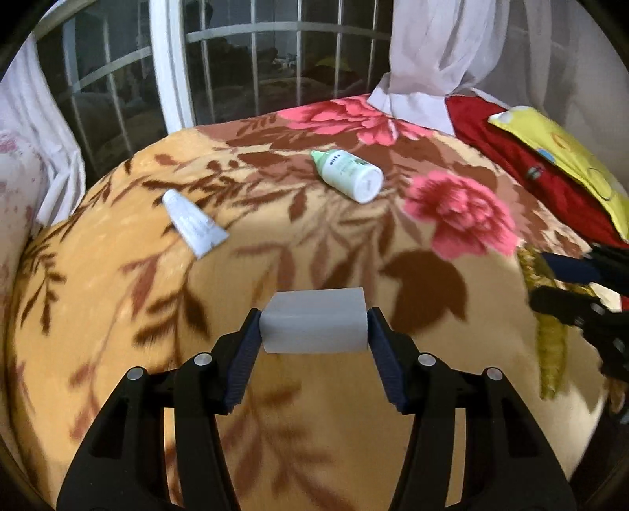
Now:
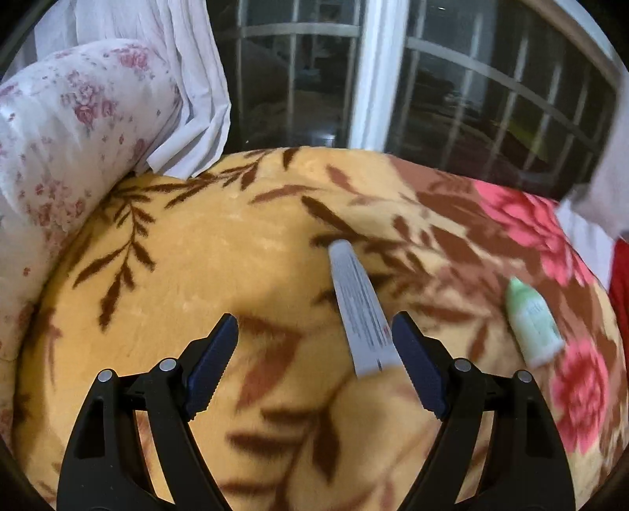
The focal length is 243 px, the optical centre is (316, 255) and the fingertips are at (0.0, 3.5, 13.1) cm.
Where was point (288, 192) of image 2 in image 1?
[133, 186]
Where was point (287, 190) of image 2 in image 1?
[132, 185]
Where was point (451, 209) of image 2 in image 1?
[258, 139]
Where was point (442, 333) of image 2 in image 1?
[260, 210]
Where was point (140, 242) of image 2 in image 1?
[52, 271]
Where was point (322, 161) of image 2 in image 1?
[151, 155]
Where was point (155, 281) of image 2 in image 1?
[68, 286]
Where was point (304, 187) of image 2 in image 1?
[142, 178]
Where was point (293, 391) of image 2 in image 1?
[161, 287]
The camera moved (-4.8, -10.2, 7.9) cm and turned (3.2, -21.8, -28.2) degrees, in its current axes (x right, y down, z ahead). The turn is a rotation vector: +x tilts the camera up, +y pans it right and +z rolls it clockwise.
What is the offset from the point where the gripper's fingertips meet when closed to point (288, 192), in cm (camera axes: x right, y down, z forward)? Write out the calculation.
Match in image 1: (133, 186)
Lens distortion: too large to triangulate
Depth ≈ 27.6 cm
Right of the camera = (x − centre x) × depth / focal length = (288 − 316) × 27.6 / 243 = -3.2 cm
Down from the camera = (y − centre y) × depth / focal length = (192 − 255) × 27.6 / 243 = -7.2 cm
From the fingertips = (right, down, depth) − fingertips = (-3.2, -7.2, 27.6) − (0.0, 3.5, 13.1) = (-3.2, -10.7, 14.5) cm
Would the fingertips close on that exact spot? no
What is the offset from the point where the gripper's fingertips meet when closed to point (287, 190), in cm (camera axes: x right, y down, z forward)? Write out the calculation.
Match in image 1: (132, 185)
Lens distortion: too large to triangulate
Depth ≈ 27.8 cm
Right of the camera ≈ -3.4 cm
Down from the camera ≈ -7.6 cm
From the fingertips = (right, down, depth) − fingertips = (-3.4, -7.6, 27.8) − (0.0, 3.5, 13.1) = (-3.4, -11.1, 14.7) cm
Would the fingertips close on that exact spot? no
